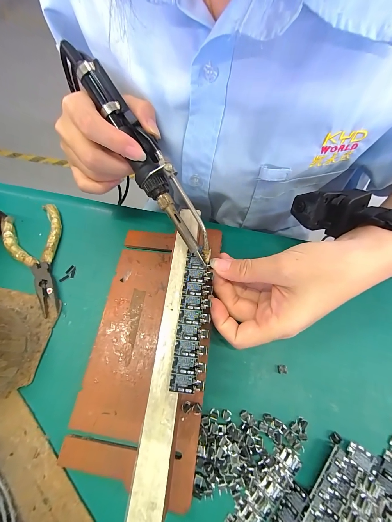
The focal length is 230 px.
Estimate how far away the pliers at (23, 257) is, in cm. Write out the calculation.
Edge pixels: (43, 206), (59, 310)
Real size across the line of sight ≈ 10.8 cm
Size in pixels = √((59 − 43)² + (310 − 206)²) = 105 px
Depth = focal length × real size / size in pixels = 230 × 10.8 / 105 = 23.7 cm
